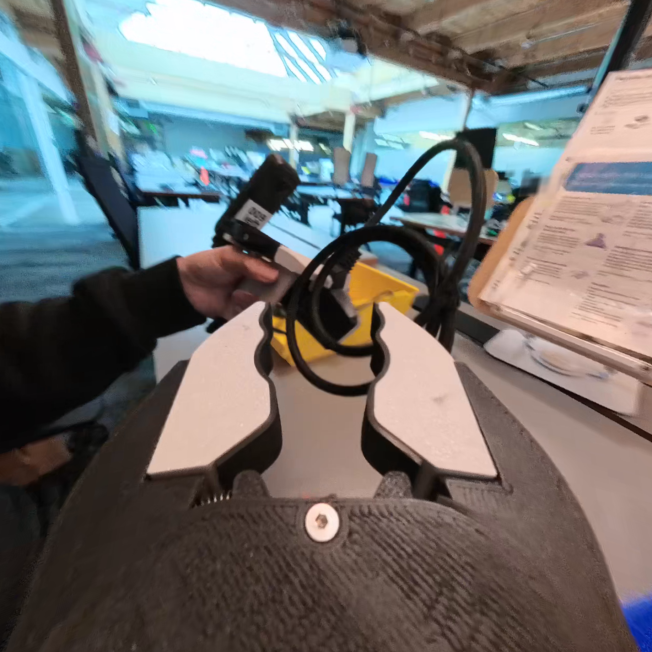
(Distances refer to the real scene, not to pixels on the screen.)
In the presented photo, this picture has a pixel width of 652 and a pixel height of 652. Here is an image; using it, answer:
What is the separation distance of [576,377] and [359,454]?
450mm

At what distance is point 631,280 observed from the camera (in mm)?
410

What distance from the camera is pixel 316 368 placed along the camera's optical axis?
0.480m

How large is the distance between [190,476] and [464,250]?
0.485 feet

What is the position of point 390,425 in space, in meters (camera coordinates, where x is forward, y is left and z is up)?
(0.072, -0.016, -0.025)

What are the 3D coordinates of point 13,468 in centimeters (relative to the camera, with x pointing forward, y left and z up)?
(68.4, 75.7, -34.5)

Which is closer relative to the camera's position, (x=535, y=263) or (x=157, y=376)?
(x=157, y=376)

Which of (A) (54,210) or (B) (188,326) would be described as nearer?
(B) (188,326)

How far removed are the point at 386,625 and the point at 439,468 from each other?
0.098 ft

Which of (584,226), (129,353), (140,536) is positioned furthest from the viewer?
(584,226)

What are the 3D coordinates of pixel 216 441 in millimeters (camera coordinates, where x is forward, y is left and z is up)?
(67, 26, -27)

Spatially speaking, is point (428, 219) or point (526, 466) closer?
point (526, 466)

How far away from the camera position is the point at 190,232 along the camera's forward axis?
3.872 feet

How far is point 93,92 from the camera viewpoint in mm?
3975

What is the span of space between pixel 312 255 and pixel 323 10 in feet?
17.775

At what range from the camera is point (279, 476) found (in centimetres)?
30.8

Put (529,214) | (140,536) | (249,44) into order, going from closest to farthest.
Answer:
(140,536) < (529,214) < (249,44)

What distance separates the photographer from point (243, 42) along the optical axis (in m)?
4.543

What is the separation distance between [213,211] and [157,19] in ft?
15.995

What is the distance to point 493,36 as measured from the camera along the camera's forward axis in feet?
15.869

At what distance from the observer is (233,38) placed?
4.442 m

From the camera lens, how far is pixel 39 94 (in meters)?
4.698

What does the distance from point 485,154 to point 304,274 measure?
6.730 ft
